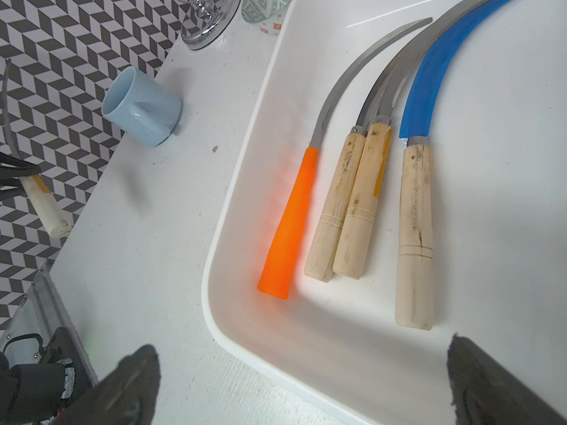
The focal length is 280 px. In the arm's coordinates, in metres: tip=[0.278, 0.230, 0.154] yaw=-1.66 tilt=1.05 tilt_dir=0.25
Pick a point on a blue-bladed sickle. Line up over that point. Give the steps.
Blue-bladed sickle: pixel (415, 276)
Spot straight below the gripper: (382, 357)
Gap right in the picture ≈ 0.032 m
Gap up in the picture ≈ 0.044 m
Picture right, in the arm's axes = (cos(yaw), sin(yaw)) = (cos(-1.66), sin(-1.66)) = (-0.089, -0.996)
Picture up, in the arm's axes = (-sin(yaw), cos(yaw)) = (0.996, -0.089)
Move = gap right × picture right + gap up × picture up = 0.032 × (-0.089, -0.996) + 0.044 × (0.996, -0.089) = (0.041, -0.036) m
New position = tip + move = (0.278, 0.230) + (0.041, -0.036) = (0.319, 0.194) m
Distance to move = √(0.041² + (-0.036)²) = 0.055 m
Lined up before moving (within 0.02 m)? 0.055 ≥ 0.02, so no
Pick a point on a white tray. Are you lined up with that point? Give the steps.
White tray: pixel (543, 136)
Spot straight below the gripper: (382, 357)
Gap right in the picture ≈ 0.130 m
Gap up in the picture ≈ 0.126 m
Picture right, in the arm's axes = (cos(yaw), sin(yaw)) = (cos(-1.66), sin(-1.66)) = (-0.089, -0.996)
Picture up, in the arm's axes = (-sin(yaw), cos(yaw)) = (0.996, -0.089)
Move = gap right × picture right + gap up × picture up = 0.130 × (-0.089, -0.996) + 0.126 × (0.996, -0.089) = (0.114, -0.141) m
New position = tip + move = (0.278, 0.230) + (0.114, -0.141) = (0.392, 0.089) m
Distance to move = √(0.114² + (-0.141)²) = 0.181 m
Lined up (within 0.02 m)? 0.181 ≥ 0.02, so no
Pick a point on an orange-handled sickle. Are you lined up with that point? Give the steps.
Orange-handled sickle: pixel (282, 257)
Spot straight below the gripper: (382, 357)
Gap right in the picture ≈ -0.076 m
Gap up in the picture ≈ 0.075 m
Picture right, in the arm's axes = (cos(yaw), sin(yaw)) = (cos(-1.66), sin(-1.66)) = (-0.089, -0.996)
Picture up, in the arm's axes = (-sin(yaw), cos(yaw)) = (0.996, -0.089)
Move = gap right × picture right + gap up × picture up = -0.076 × (-0.089, -0.996) + 0.075 × (0.996, -0.089) = (0.081, 0.069) m
New position = tip + move = (0.278, 0.230) + (0.081, 0.069) = (0.359, 0.299) m
Distance to move = √(0.081² + 0.069²) = 0.106 m
Lined up (within 0.02 m)? 0.106 ≥ 0.02, so no
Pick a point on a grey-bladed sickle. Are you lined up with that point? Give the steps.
Grey-bladed sickle: pixel (413, 26)
Spot straight below the gripper: (382, 357)
Gap right in the picture ≈ 0.076 m
Gap up in the picture ≈ 0.279 m
Picture right, in the arm's axes = (cos(yaw), sin(yaw)) = (cos(-1.66), sin(-1.66)) = (-0.089, -0.996)
Picture up, in the arm's axes = (-sin(yaw), cos(yaw)) = (0.996, -0.089)
Move = gap right × picture right + gap up × picture up = 0.076 × (-0.089, -0.996) + 0.279 × (0.996, -0.089) = (0.271, -0.101) m
New position = tip + move = (0.278, 0.230) + (0.271, -0.101) = (0.549, 0.129) m
Distance to move = √(0.271² + (-0.101)²) = 0.289 m
Lined up (within 0.02 m)? 0.289 ≥ 0.02, so no
